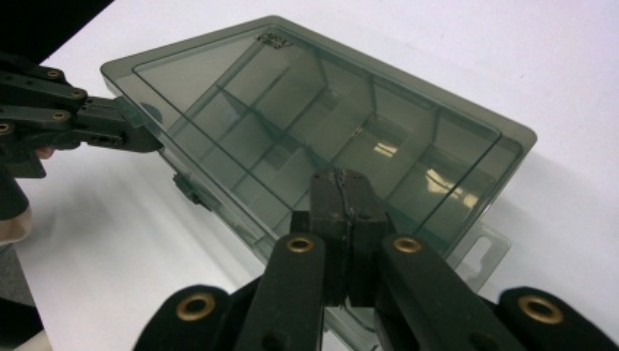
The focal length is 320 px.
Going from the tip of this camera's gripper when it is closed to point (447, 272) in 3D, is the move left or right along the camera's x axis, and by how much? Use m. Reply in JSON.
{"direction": "right", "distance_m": 0.018}

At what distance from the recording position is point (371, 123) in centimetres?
23.3

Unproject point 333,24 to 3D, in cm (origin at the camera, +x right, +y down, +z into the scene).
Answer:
(2.3, -13.8, 28.9)

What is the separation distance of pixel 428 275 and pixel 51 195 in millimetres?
356

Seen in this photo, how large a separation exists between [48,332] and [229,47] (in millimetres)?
249

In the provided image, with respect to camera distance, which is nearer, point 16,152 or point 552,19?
point 16,152

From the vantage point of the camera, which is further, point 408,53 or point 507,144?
point 408,53

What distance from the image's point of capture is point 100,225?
0.871 ft

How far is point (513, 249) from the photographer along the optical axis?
17.6 centimetres

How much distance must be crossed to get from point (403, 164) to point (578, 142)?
0.347 feet

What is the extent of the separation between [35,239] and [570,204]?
0.405m

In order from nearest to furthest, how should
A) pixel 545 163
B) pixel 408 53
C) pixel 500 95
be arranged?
pixel 545 163 → pixel 500 95 → pixel 408 53

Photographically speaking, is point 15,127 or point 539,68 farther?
point 539,68

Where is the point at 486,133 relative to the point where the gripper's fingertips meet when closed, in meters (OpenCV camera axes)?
(0.086, -0.028, 0.055)

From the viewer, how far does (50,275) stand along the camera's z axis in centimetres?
25.8

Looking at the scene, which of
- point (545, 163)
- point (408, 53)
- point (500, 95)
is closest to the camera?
point (545, 163)

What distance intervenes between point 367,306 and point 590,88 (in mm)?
223

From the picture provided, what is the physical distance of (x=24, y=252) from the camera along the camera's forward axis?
27.7 centimetres

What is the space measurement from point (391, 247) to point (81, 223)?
11.71 inches

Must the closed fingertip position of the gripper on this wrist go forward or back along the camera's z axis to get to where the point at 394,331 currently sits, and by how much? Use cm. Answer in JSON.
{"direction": "back", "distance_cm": 4.6}

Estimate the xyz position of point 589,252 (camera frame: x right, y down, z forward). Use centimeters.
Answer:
(14.8, 4.1, 16.6)

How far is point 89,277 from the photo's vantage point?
24.7 cm

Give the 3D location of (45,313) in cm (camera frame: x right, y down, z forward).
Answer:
(-20.3, 10.7, 24.4)

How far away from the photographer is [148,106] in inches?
7.08

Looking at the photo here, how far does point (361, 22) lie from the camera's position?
280 mm

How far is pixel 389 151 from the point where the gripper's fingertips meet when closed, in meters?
0.119

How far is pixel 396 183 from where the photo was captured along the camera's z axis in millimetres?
199
